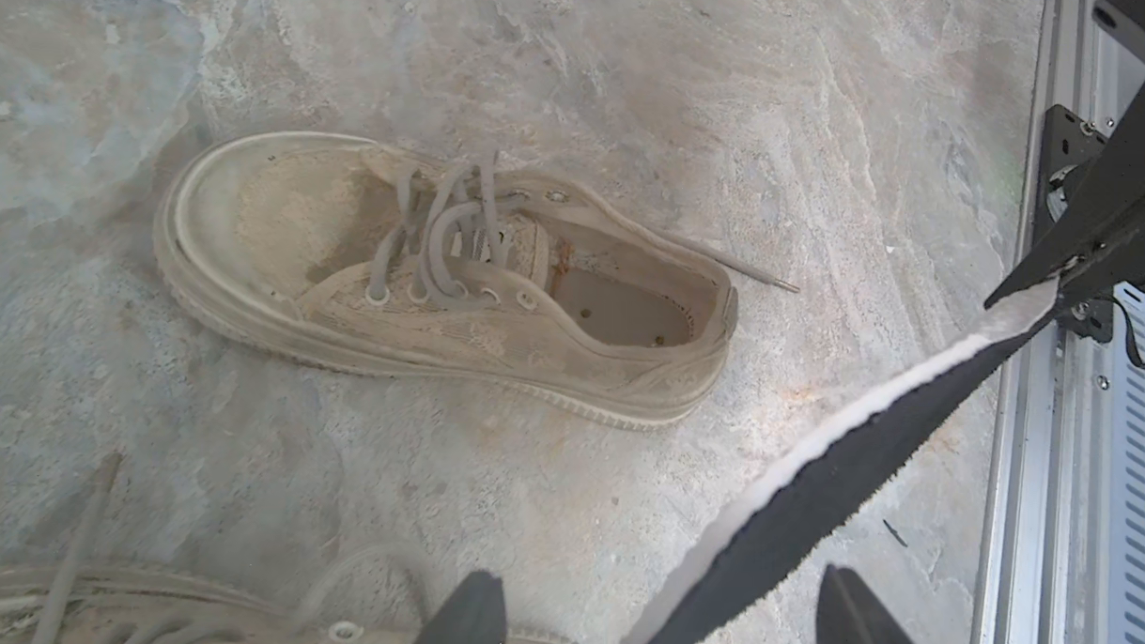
Q: Which direction, right or left in the image, do you nudge the shoe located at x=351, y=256 to move it nearer the insole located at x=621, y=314?
A: right
Q: Suppose the robot wants the shoe dead centre in its view. Should it rotate the camera left or right?
A: left
